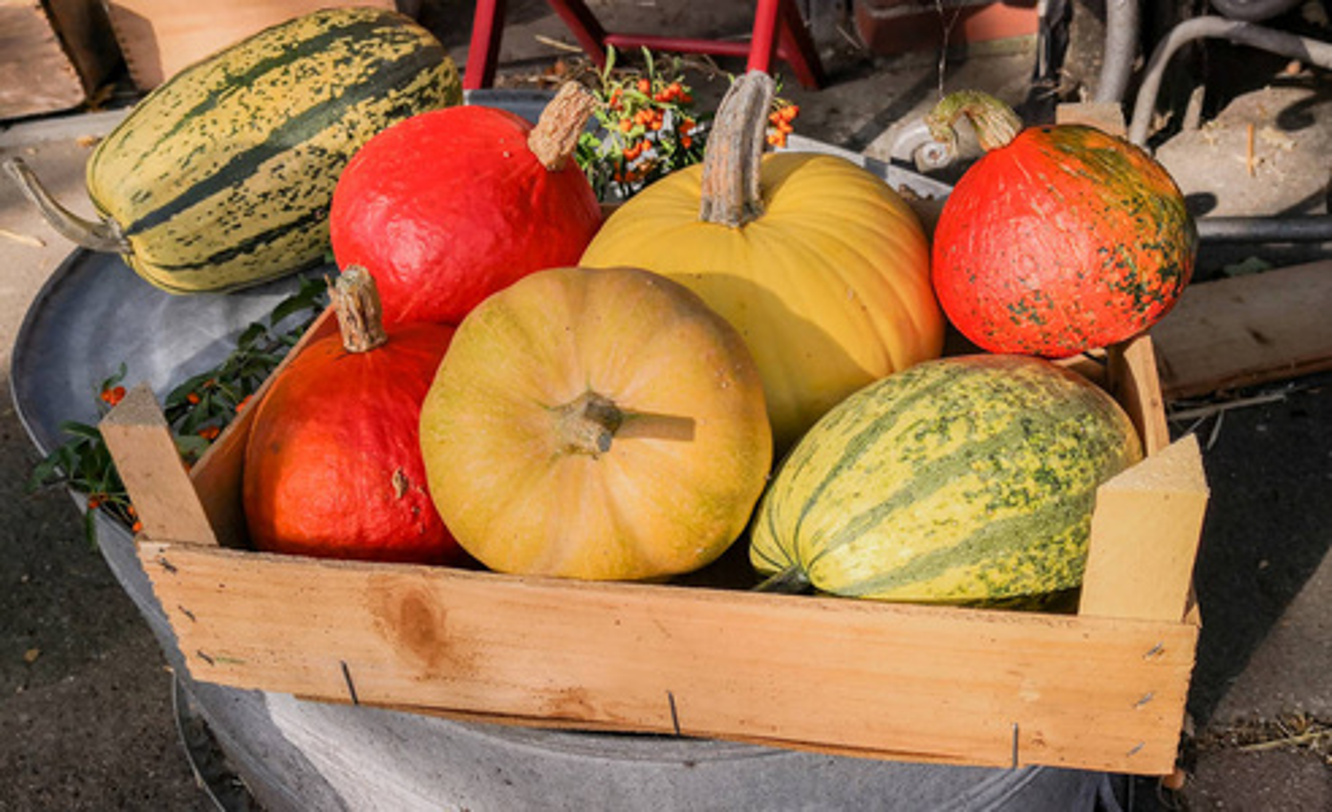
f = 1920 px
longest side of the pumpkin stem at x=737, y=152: 3.3 inches
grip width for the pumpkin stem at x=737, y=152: 1.2 inches
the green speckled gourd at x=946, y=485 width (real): 4.7 inches
